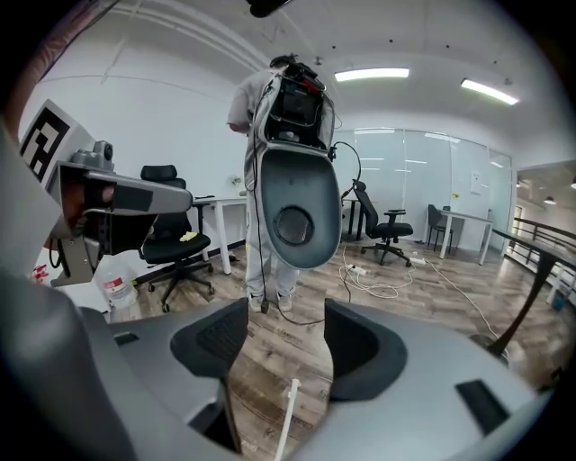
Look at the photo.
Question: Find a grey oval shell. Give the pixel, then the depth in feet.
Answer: <297, 208>, 1.7 feet

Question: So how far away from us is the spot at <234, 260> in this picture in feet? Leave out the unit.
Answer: 5.2

